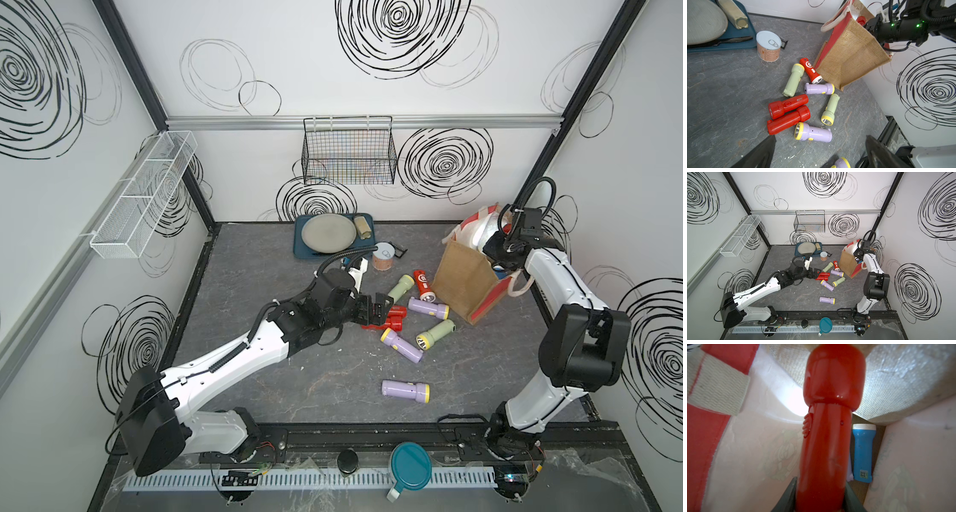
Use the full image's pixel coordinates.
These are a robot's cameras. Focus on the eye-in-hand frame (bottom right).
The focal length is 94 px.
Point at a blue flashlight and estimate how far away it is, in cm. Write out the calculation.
Location: (863, 454)
Edge pixels: (864, 424), (864, 482)
Size in the image = 482 - 424 = 58 px
True size ≈ 11.4 cm
Distance from the camera = focal length × true size / size in the image = 94 × 11.4 / 58 = 18.5 cm
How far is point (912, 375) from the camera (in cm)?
6.9
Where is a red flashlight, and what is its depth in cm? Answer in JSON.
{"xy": [827, 431], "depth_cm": 5.9}
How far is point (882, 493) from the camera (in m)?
0.154
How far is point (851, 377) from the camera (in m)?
0.060
